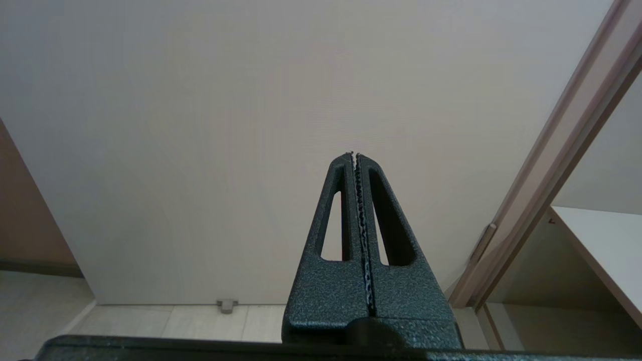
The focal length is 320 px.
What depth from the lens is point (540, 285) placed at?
785 millimetres

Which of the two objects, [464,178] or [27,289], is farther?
[27,289]

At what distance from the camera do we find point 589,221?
0.60 meters

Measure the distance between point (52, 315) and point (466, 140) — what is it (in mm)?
1056

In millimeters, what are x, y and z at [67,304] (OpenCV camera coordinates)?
(-661, 319, 824)

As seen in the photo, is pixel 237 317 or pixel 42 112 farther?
pixel 237 317

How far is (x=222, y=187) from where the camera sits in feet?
2.05

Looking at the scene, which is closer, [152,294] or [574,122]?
[574,122]

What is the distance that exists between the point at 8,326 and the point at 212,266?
52.6 cm

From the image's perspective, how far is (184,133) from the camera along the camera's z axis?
0.55 meters

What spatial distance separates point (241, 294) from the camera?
832mm

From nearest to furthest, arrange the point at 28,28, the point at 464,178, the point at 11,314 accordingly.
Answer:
the point at 28,28 < the point at 464,178 < the point at 11,314

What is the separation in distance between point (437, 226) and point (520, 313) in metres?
0.38

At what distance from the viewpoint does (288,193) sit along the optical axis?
2.101 feet

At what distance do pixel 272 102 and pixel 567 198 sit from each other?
592mm

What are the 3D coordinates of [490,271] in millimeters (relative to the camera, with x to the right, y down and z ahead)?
(425, 223, 788)

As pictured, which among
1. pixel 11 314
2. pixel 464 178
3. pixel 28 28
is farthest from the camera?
pixel 11 314

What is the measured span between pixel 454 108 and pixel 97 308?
97.4cm

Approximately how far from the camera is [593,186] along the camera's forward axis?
588mm

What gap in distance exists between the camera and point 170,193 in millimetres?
631

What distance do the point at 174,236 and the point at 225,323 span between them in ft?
0.94

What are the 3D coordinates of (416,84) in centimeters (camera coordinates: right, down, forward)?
(15.2, -15.6, 50.7)

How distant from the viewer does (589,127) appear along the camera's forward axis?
1.734 ft
